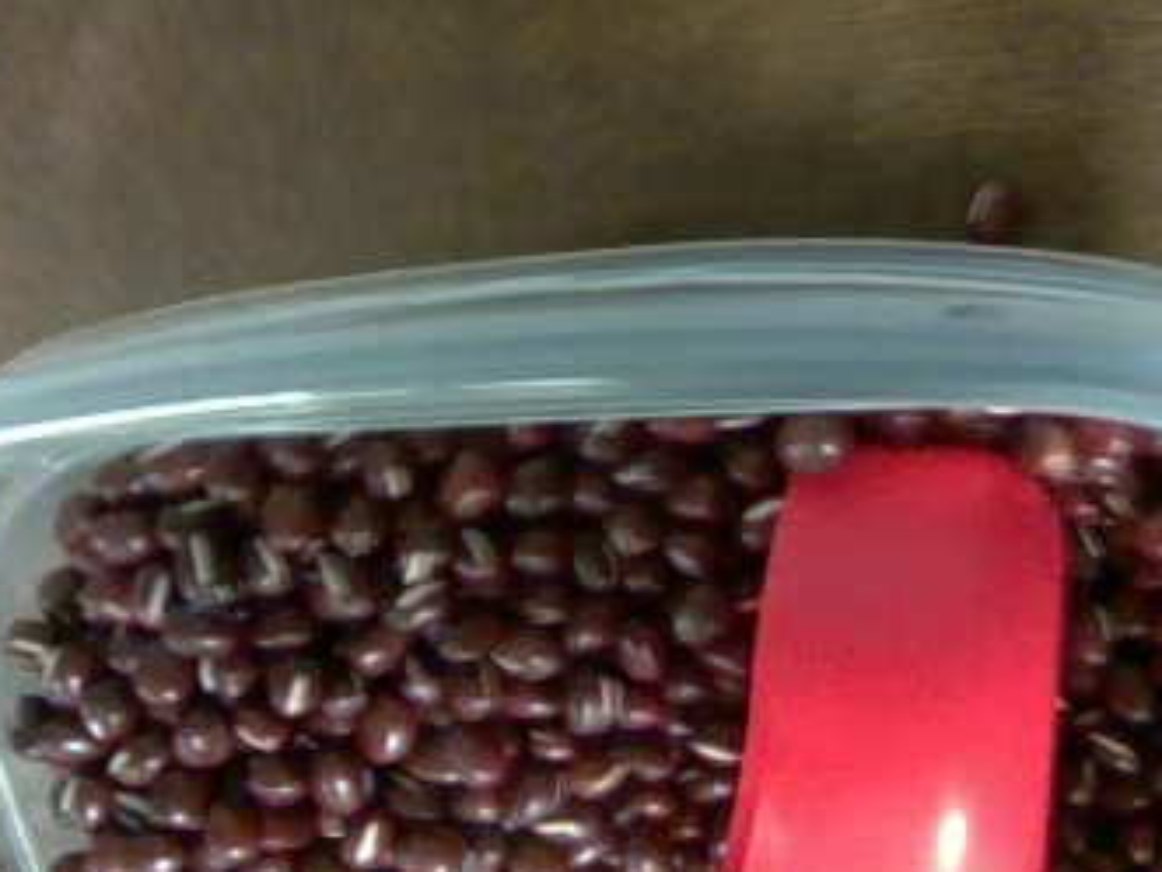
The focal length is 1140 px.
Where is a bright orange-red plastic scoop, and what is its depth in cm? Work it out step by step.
Location: (894, 800)
Opposite edges: (753, 681), (1056, 715)
Apparent size = sqrt((1056 - 753)^2 + (715 - 681)^2) = 305 px
Actual size ≈ 3.0 cm
Distance = focal length * actual size / apparent size = 1140 * 3.0 / 305 = 11.2 cm
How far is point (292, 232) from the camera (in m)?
0.170
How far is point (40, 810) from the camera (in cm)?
13.0
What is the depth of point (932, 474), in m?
0.111
